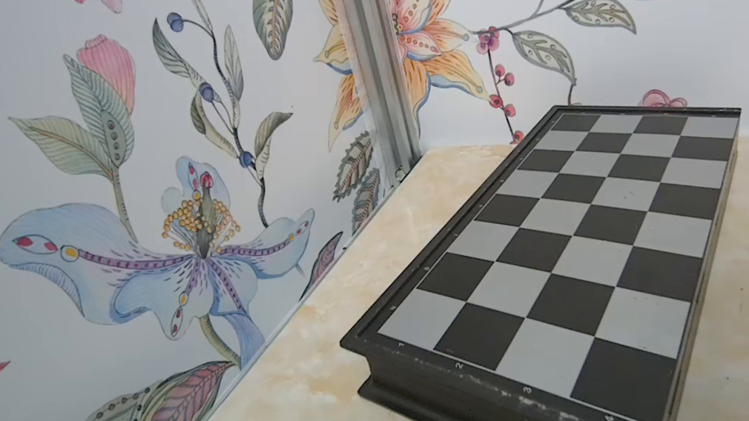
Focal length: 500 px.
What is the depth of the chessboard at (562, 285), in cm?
27.7
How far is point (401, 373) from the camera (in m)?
0.252
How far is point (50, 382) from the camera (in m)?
0.273
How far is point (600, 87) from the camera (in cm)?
49.2
